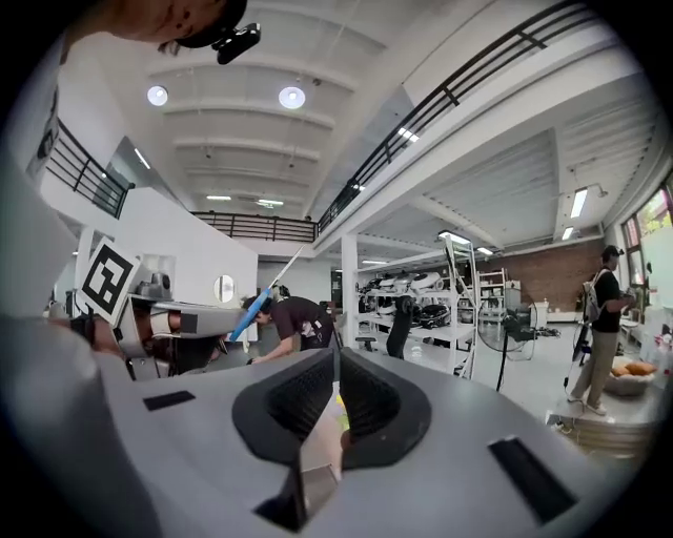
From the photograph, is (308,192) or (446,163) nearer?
(446,163)

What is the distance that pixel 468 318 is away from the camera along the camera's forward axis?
488.0 cm

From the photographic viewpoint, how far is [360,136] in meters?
3.133

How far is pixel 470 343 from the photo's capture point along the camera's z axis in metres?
1.753

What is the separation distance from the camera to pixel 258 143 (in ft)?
14.240

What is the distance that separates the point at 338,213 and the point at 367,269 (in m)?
2.134

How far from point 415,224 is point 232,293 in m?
4.183

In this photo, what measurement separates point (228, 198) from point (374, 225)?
7.405 m

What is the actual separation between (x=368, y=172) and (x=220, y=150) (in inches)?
224.13

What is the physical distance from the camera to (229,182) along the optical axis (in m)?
5.988

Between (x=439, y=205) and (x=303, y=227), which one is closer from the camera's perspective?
(x=439, y=205)

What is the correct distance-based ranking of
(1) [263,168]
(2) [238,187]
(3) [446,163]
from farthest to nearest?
1. (2) [238,187]
2. (1) [263,168]
3. (3) [446,163]

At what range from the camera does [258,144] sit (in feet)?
14.217

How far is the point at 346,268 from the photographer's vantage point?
313.9 centimetres

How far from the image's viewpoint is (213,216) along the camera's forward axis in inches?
171.58

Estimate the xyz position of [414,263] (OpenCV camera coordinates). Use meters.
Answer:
(1.021, -0.112, 1.977)

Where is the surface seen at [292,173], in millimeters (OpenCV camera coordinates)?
(-1911, -4208, 6086)

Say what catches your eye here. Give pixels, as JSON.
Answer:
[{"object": "scissors", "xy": [251, 308]}]
